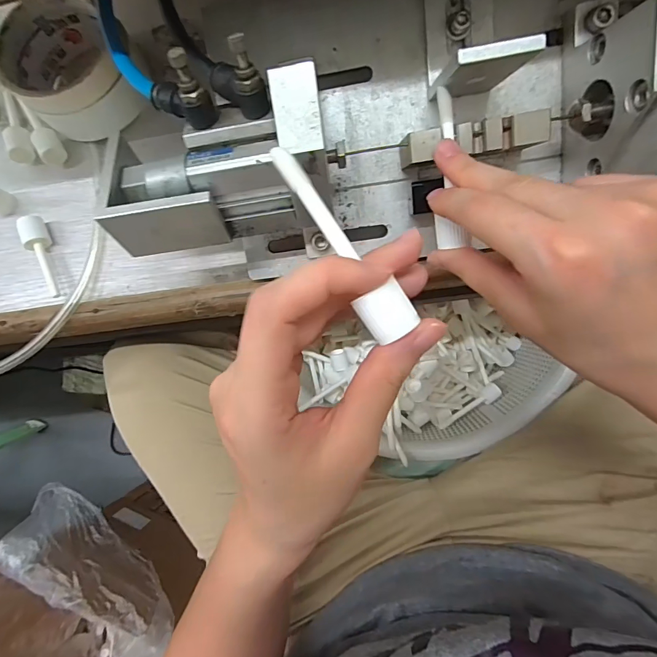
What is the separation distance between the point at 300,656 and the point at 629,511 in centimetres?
30.0

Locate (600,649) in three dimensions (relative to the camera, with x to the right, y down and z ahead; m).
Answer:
(0.127, 0.152, 0.202)

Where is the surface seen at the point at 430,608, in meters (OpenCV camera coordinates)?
(0.072, 0.203, 0.300)

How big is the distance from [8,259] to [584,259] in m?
0.371

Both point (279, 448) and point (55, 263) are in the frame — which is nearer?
point (279, 448)

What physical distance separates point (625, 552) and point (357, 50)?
0.437 m

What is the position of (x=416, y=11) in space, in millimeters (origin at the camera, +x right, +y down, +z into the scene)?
(48, -176, 213)

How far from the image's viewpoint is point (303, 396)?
0.450 metres

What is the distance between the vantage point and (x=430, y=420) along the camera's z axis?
1.575 ft

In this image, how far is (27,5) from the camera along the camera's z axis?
0.244 metres

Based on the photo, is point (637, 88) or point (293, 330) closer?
point (293, 330)

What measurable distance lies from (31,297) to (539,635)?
0.386m

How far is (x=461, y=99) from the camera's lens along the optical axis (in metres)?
0.224

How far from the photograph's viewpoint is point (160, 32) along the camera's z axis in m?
0.285

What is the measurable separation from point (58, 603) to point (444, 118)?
714 mm

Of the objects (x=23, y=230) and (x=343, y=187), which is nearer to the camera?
(x=343, y=187)

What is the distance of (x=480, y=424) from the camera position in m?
0.454

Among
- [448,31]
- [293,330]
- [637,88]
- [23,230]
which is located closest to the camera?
[293,330]

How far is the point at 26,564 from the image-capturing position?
531 millimetres

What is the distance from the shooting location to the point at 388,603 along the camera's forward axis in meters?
0.306

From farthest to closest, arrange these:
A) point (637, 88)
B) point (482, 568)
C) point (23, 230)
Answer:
point (482, 568) → point (23, 230) → point (637, 88)

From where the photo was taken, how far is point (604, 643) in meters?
0.206

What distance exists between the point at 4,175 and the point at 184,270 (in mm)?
173
